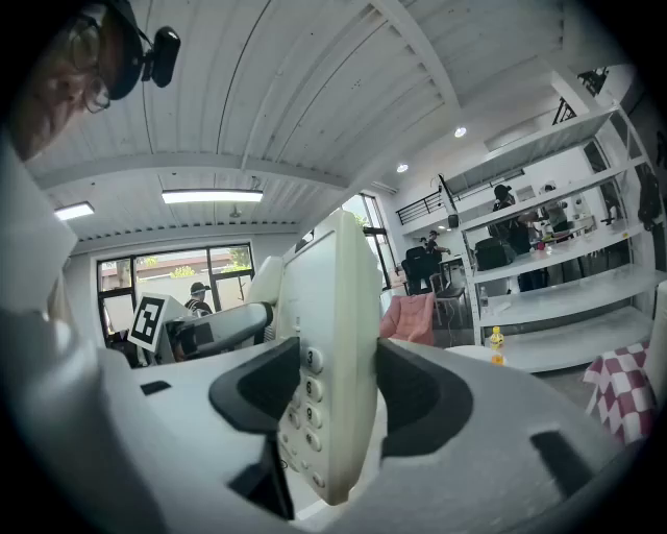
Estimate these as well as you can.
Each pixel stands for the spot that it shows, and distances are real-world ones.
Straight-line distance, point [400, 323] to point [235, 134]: 2.9 m.
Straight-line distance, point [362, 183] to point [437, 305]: 2.1 m.
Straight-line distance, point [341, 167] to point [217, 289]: 3.3 m.
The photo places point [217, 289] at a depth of 2.8 m.
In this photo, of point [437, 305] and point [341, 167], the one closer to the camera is point [437, 305].
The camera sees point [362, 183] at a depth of 2.3 m.
